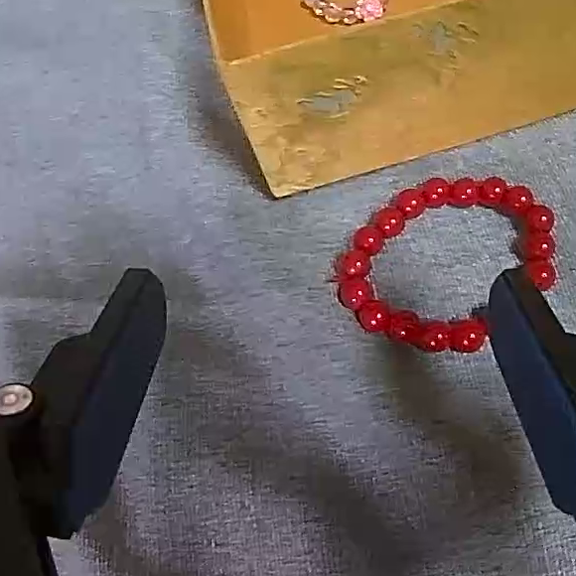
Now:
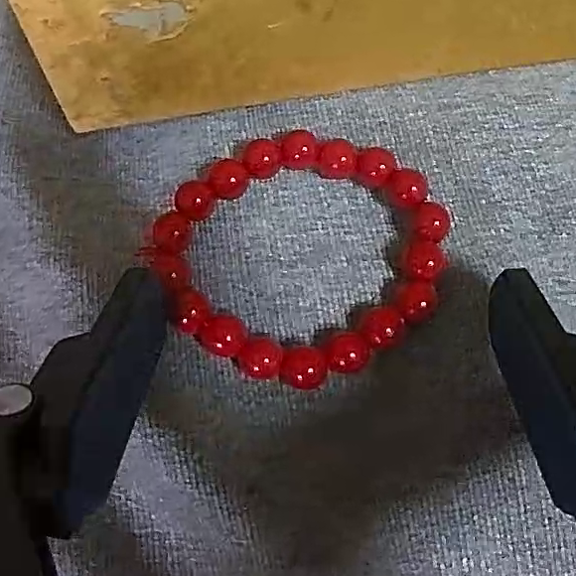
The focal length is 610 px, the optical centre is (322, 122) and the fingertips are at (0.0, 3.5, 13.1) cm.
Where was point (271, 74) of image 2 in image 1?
[419, 135]
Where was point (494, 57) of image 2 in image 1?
out of view
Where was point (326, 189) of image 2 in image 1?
[467, 212]
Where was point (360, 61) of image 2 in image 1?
[480, 116]
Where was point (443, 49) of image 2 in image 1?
[540, 98]
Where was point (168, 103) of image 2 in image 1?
[347, 166]
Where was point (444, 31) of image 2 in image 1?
[538, 85]
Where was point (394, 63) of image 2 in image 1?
[506, 114]
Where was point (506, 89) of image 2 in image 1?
out of view
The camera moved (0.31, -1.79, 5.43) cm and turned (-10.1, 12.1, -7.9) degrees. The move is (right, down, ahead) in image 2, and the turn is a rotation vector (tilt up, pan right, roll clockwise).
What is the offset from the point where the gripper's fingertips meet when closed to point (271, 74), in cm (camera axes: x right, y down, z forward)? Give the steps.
Match in image 1: (419, 135)
Lens distortion: small
Corrected for the turn = (419, 135) rotated by (10.1, -12.1, 7.9) degrees = (295, 31)
Disparity in y = 31 - 74 = -43 px
Pixels from centre = 31 - 122 = -91 px
Depth = (focal length * move down - pixels from centre * move ahead) / disparity = (610 * (-1.79) - (-91) * 5.43) / (-43) = (-1091.9 - (-494.13)) / (-43) = -597.77 / (-43) = 13.9 cm
Right of the camera = (x - centre x) * depth / focal length = (271 - 322) * 13.9 / 610 = -1.2 cm
Down from the camera = (y - centre y) * depth / focal length = (74 - 122) * 13.9 / 610 = -1.1 cm
Offset = (right, down, depth) - fingertips = (-1.2, -1.1, 13.9) - (0.0, 3.5, 13.1) = (-1.2, -4.6, 0.8) cm
Between the fingers? no
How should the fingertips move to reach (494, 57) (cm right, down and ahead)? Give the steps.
Match in image 1: out of view, so can't triangulate
Estimated depth ~ 15.6 cm
Right of the camera = (x - centre x) * depth / focal length = (494 - 322) * 15.6 / 610 = 4.4 cm
Down from the camera = (y - centre y) * depth / focal length = (57 - 122) * 15.6 / 610 = -1.7 cm
Offset = (right, down, depth) - fingertips = (4.4, -1.7, 15.6) - (0.0, 3.5, 13.1) = (4.4, -5.2, 2.5) cm
Between the fingers? no
